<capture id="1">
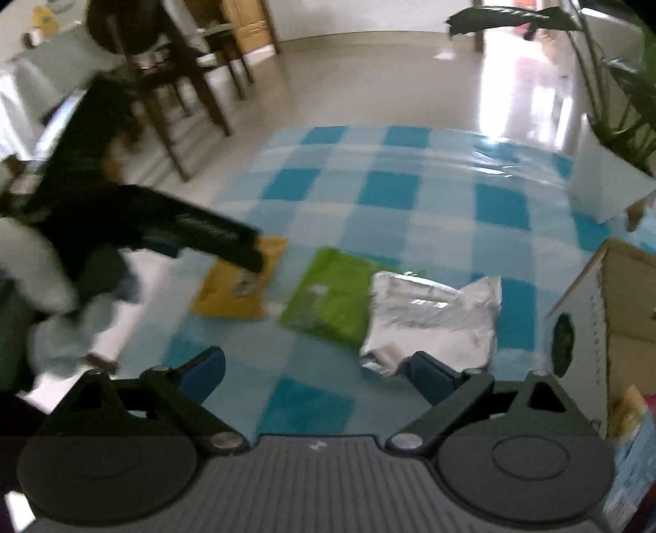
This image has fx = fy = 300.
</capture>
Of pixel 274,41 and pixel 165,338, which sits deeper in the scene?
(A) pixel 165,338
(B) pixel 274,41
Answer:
(B) pixel 274,41
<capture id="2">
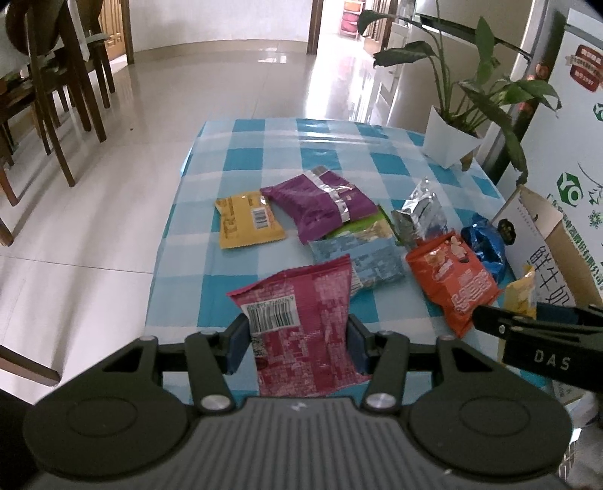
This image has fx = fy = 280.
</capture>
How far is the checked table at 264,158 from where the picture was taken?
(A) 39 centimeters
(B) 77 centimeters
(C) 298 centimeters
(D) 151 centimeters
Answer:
(A) 39 centimeters
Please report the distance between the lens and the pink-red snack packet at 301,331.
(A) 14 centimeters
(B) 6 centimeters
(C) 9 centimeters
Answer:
(A) 14 centimeters
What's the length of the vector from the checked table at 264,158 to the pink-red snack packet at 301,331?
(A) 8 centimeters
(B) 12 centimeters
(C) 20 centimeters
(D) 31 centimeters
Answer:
(D) 31 centimeters
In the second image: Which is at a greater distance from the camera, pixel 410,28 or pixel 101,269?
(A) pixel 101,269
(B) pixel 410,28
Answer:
(B) pixel 410,28
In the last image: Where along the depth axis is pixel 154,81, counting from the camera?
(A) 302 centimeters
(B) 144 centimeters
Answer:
(B) 144 centimeters
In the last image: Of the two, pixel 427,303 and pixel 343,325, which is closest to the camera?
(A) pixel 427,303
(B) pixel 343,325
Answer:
(B) pixel 343,325
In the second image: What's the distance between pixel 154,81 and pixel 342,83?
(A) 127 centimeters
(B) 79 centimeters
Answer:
(A) 127 centimeters
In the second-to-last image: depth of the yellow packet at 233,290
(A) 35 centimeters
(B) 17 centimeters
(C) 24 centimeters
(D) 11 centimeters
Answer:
(C) 24 centimeters
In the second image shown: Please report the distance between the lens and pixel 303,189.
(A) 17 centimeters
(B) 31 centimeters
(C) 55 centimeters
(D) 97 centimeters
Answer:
(B) 31 centimeters
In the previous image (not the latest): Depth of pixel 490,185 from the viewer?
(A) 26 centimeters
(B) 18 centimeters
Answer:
(A) 26 centimeters
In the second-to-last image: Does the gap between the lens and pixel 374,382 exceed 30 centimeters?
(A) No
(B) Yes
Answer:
(A) No
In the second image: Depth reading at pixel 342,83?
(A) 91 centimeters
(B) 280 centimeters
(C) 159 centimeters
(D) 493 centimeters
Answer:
(C) 159 centimeters
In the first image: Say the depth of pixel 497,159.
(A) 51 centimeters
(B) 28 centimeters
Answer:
(B) 28 centimeters
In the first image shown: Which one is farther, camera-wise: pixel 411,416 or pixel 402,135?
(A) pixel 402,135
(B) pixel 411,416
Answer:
(A) pixel 402,135
